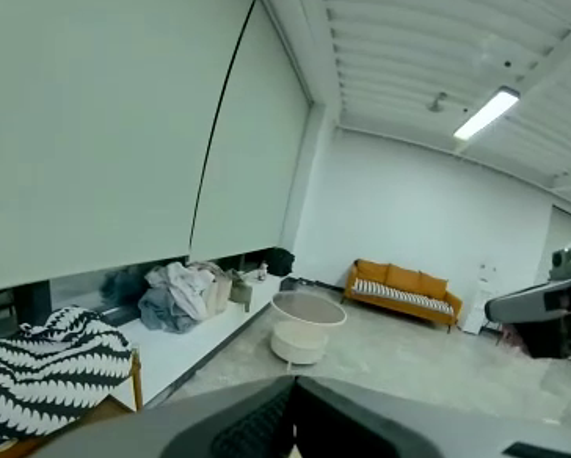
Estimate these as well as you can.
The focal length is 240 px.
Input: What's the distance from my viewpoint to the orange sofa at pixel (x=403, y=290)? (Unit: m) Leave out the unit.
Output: 3.36
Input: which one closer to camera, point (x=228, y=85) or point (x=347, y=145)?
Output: point (x=228, y=85)
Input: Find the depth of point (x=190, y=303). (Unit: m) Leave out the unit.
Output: 1.17
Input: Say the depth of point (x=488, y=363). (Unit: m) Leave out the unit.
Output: 2.07
